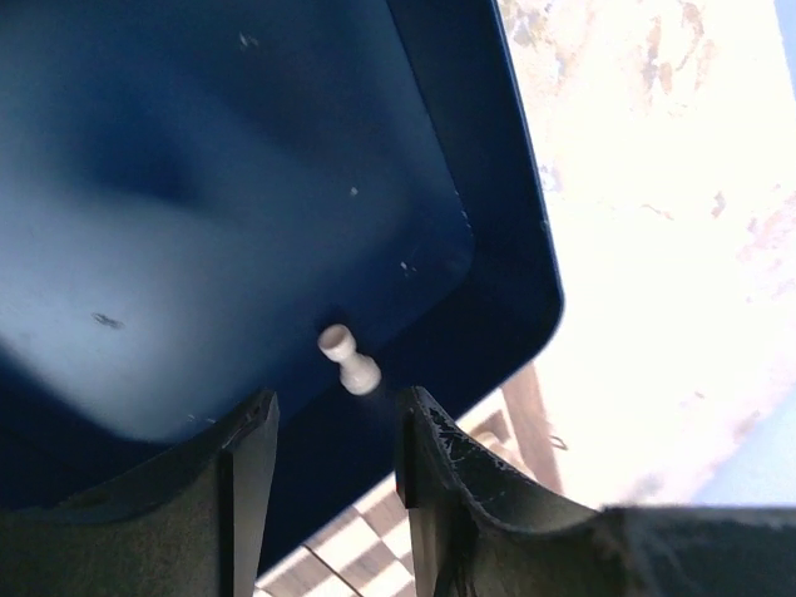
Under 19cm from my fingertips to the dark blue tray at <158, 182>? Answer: yes
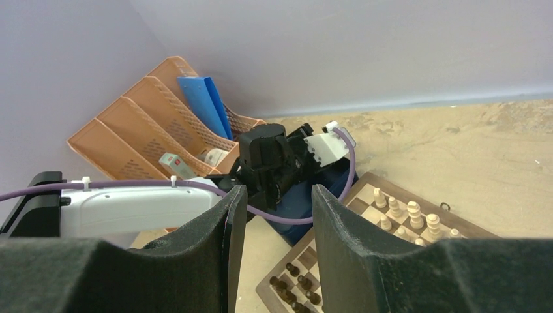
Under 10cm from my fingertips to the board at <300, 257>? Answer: no
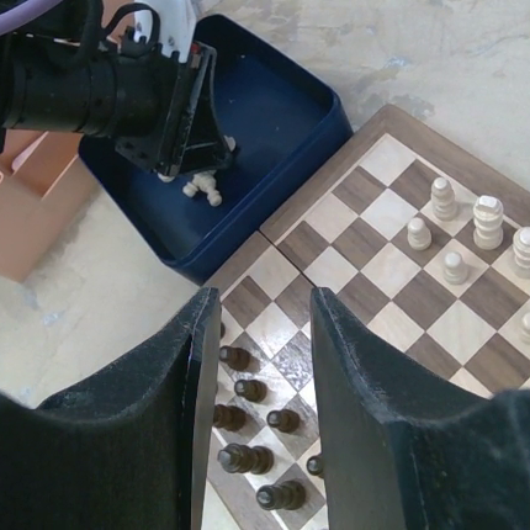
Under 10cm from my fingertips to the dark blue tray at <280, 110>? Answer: no
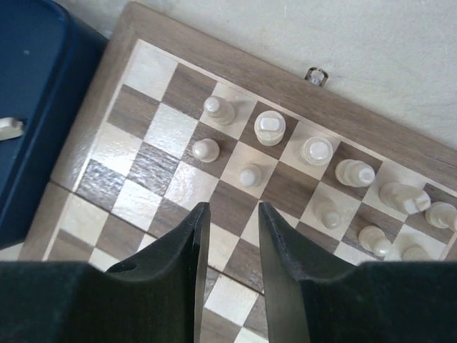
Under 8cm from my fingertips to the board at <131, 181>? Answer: no
